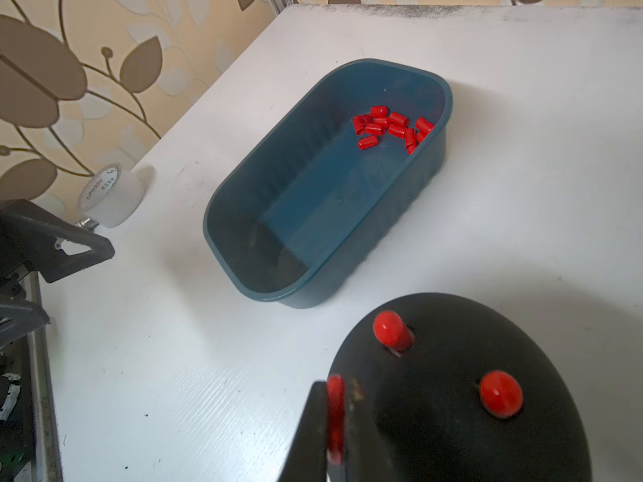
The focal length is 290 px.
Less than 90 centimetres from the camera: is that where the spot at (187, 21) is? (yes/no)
yes
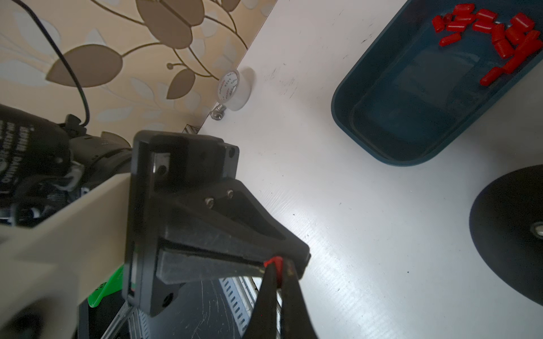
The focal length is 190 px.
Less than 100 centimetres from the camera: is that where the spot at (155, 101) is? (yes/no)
yes
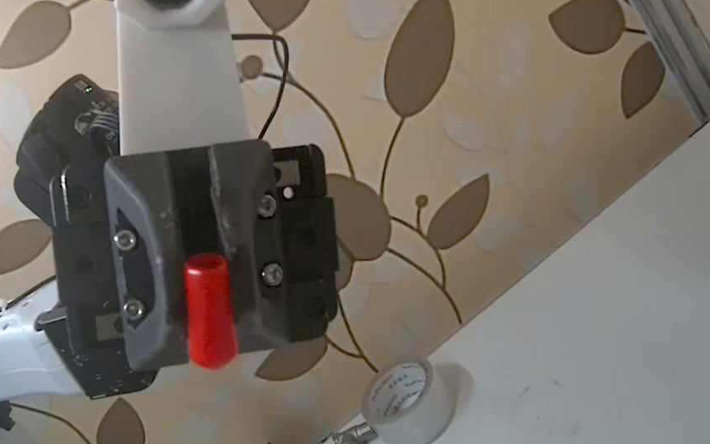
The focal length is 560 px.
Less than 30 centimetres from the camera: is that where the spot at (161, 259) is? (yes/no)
yes
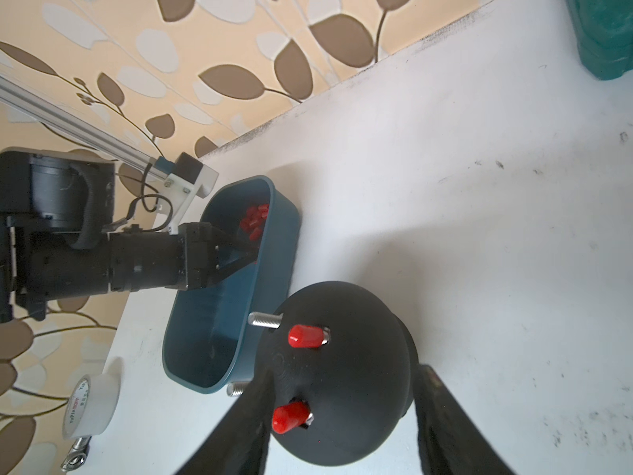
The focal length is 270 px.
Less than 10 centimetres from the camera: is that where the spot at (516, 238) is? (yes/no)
no
